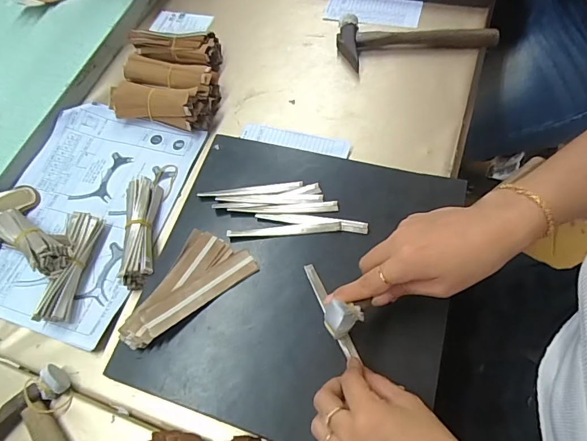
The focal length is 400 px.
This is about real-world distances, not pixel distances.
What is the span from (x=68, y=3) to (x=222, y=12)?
247 millimetres

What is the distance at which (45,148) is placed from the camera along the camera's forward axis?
0.547 m

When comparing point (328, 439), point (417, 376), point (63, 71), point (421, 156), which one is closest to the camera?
point (328, 439)

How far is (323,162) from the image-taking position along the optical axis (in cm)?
46.9

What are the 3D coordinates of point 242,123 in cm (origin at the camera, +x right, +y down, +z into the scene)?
(-6.8, -13.0, 54.3)

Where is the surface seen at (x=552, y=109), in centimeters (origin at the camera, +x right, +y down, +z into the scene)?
(42.5, -18.1, 66.2)

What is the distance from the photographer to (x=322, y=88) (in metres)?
0.560

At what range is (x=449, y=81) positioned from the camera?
543 mm

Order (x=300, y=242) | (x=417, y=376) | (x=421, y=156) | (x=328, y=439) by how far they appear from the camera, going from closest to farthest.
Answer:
1. (x=328, y=439)
2. (x=417, y=376)
3. (x=300, y=242)
4. (x=421, y=156)

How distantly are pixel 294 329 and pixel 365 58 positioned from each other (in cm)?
39.6

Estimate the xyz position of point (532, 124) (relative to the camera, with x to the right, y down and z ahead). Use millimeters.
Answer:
(401, -161, 676)

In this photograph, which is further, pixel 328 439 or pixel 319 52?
pixel 319 52

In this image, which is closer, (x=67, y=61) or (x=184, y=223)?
(x=184, y=223)

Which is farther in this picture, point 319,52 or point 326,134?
point 319,52

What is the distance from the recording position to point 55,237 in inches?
17.87

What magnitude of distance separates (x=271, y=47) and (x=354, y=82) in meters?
0.142

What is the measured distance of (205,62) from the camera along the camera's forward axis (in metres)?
0.560

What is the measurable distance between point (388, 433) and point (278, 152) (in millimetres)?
318

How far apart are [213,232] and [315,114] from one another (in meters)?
0.214

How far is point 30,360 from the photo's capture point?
43.1cm

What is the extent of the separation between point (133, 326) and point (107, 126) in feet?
1.015

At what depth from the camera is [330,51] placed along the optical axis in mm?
588

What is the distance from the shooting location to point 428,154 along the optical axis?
1.619 feet
